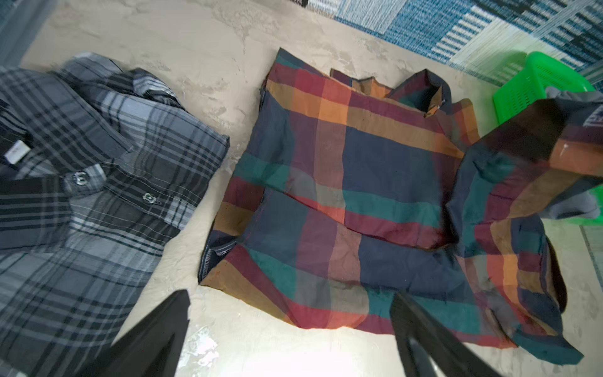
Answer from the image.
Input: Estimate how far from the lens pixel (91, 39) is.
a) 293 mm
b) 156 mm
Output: a) 293 mm
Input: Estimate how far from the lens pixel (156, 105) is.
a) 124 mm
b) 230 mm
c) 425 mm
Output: b) 230 mm
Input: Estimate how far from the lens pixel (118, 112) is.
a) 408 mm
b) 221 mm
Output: b) 221 mm
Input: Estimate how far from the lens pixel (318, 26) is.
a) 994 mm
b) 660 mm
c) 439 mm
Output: c) 439 mm
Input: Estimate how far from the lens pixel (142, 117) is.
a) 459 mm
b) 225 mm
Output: b) 225 mm
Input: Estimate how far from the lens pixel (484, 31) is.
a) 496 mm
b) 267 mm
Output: a) 496 mm
